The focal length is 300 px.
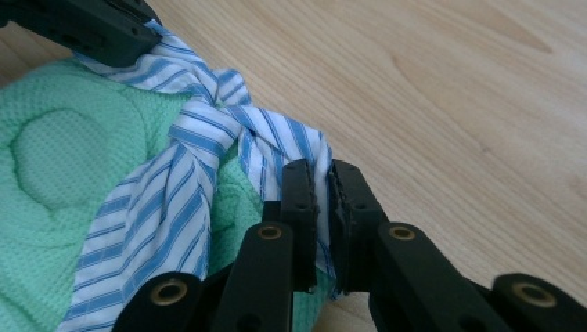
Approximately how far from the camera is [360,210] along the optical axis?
2.80 inches

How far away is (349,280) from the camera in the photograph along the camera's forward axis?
75mm

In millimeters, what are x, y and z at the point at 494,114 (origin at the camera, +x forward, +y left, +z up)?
(129, -87, 22)

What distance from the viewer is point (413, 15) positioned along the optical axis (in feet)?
0.472

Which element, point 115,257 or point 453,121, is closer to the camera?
point 115,257

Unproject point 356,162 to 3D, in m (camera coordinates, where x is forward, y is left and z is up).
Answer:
(0.123, -0.026, 0.001)

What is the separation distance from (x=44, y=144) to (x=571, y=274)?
7.53 inches

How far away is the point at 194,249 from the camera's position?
8.0 centimetres

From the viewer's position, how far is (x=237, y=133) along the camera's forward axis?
0.316 ft

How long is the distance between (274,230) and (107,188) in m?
0.059

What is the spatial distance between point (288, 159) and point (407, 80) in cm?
7.5

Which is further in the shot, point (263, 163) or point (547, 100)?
point (547, 100)

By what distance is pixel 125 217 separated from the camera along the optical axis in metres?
0.088

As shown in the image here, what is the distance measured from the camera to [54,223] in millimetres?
90

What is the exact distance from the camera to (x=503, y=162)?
0.123 meters

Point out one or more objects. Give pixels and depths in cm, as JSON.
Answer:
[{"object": "striped cloth", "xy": [201, 139], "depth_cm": 9.2}]

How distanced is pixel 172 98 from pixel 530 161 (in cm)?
14.3
